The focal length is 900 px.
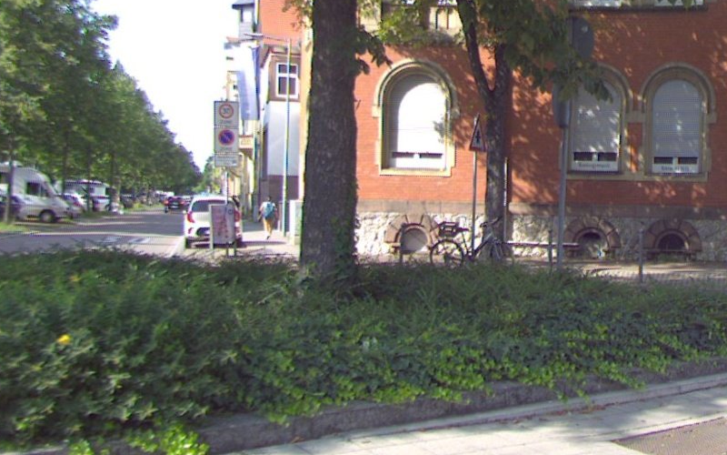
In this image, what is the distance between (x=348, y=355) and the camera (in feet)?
19.5

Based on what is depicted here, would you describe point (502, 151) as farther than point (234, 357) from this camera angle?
Yes

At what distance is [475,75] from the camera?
19.1m

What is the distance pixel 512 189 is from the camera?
2242 cm

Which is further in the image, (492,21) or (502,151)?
(502,151)

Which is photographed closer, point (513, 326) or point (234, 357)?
point (234, 357)

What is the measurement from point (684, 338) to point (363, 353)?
3008 millimetres

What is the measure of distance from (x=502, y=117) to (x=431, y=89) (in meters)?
3.98

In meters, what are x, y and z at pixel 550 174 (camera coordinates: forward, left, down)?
(22.16, -4.67, -1.29)

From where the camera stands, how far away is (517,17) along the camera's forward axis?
7.39 m

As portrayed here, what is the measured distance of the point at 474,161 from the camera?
22423 mm

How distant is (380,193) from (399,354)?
1691 centimetres

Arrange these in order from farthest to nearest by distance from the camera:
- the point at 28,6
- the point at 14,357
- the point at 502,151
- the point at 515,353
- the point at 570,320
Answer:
the point at 28,6
the point at 502,151
the point at 570,320
the point at 515,353
the point at 14,357

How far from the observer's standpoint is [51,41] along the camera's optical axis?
3712cm

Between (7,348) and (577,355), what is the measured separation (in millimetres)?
3763

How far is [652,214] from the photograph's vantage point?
70.0ft

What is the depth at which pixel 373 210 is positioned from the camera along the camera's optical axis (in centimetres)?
2288

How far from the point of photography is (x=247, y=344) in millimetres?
5588

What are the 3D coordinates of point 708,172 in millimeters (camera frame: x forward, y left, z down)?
(20857, -8357, -1288)

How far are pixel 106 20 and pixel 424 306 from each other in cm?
4904

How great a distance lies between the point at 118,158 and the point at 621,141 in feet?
224

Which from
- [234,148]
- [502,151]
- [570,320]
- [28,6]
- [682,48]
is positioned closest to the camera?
[570,320]

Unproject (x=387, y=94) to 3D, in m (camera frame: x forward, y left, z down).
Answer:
(22.91, -0.65, -3.22)
